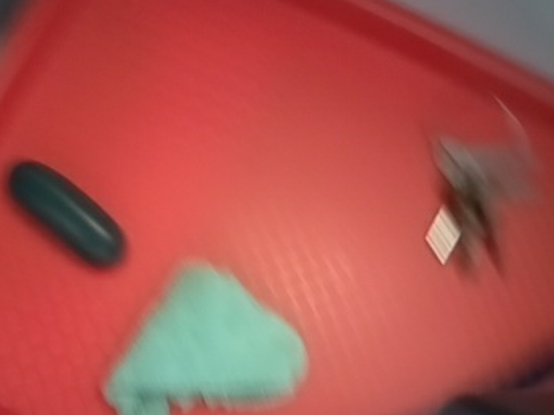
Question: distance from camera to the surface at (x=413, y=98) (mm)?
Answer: 313

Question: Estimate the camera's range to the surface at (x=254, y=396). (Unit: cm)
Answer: 24.5

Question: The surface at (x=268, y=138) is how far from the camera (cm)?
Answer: 29.3

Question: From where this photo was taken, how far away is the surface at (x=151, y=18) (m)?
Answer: 0.303

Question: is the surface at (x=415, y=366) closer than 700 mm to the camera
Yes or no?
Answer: yes

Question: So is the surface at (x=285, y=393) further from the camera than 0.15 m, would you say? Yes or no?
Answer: yes

